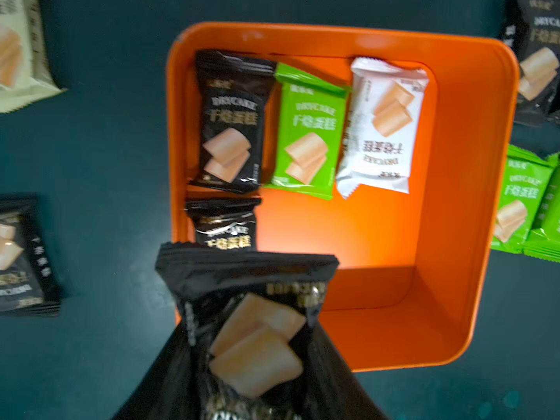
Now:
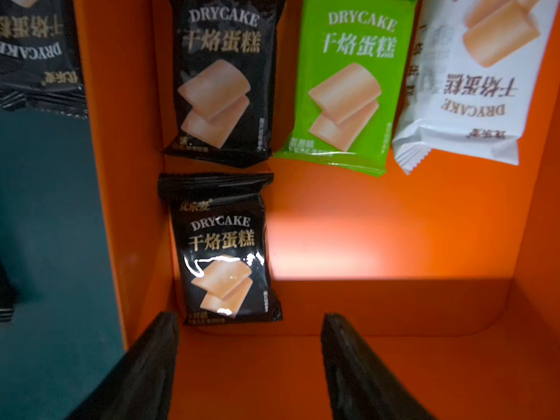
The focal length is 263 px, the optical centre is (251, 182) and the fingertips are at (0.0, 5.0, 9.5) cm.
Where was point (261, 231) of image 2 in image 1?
[254, 236]
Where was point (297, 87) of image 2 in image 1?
[277, 145]
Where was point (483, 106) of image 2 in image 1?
[385, 159]
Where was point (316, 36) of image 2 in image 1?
[289, 116]
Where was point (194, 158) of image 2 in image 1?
[210, 188]
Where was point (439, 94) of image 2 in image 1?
[361, 152]
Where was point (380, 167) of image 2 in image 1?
[329, 194]
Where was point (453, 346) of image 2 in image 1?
[380, 314]
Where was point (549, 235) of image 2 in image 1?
[429, 237]
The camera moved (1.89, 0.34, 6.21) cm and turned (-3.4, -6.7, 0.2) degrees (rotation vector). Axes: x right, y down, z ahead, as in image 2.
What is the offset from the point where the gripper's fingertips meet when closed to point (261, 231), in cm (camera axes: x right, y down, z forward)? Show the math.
In image 1: (254, 236)
Lens distortion: small
Corrected for the turn = (254, 236) rotated by (3.4, 6.7, -0.2) degrees = (285, 220)
Parallax in x = 285 - 261 = 24 px
Pixels from centre = 285 - 251 = 34 px
Depth = (focal length * move right - pixels from centre * move ahead) / parallax = (263 * 1.89 - 34 * 6.21) / 24 = (497.07 - 211.14) / 24 = 285.93 / 24 = 11.9 cm
Right of the camera = (x - centre x) * depth / focal length = (261 - 251) * 11.9 / 263 = 0.5 cm
Down from the camera = (y - centre y) * depth / focal length = (231 - 182) * 11.9 / 263 = 2.2 cm
From the fingertips = (right, down, depth) - fingertips = (0.5, 2.2, 11.9) - (0.0, 5.0, 9.5) = (0.5, -2.8, 2.4) cm
Between the fingers? no
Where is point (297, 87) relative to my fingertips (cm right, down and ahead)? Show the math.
In image 1: (277, 145)
Lens distortion: small
Corrected for the turn = (277, 145) rotated by (3.4, 6.7, -0.2) degrees = (309, 128)
Parallax in y = 128 - 87 = 41 px
Pixels from centre = 128 - 182 = -54 px
Depth = (focal length * move down - pixels from centre * move ahead) / parallax = (263 * 0.34 - (-54) * 6.21) / 41 = (89.42 - (-335.34)) / 41 = 424.76 / 41 = 10.4 cm
Right of the camera ≈ 1.8 cm
Down from the camera ≈ -3.5 cm
From the fingertips = (right, down, depth) - fingertips = (1.8, -3.5, 10.4) - (0.0, 5.0, 9.5) = (1.8, -8.5, 0.9) cm
Between the fingers? no
